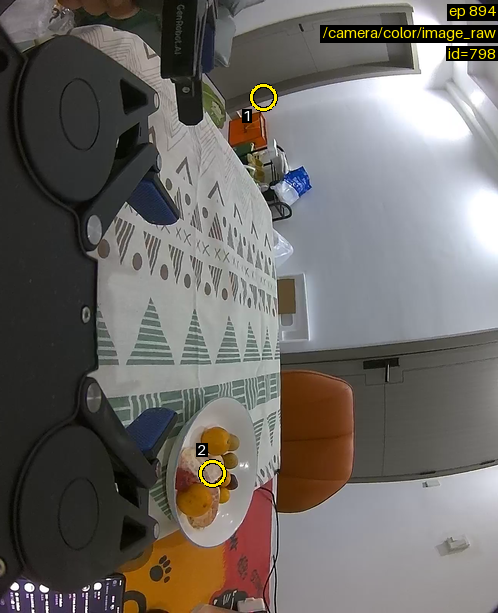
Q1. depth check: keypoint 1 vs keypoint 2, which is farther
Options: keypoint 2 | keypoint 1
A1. keypoint 1

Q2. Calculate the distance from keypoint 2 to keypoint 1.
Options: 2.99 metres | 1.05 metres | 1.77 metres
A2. 2.99 metres

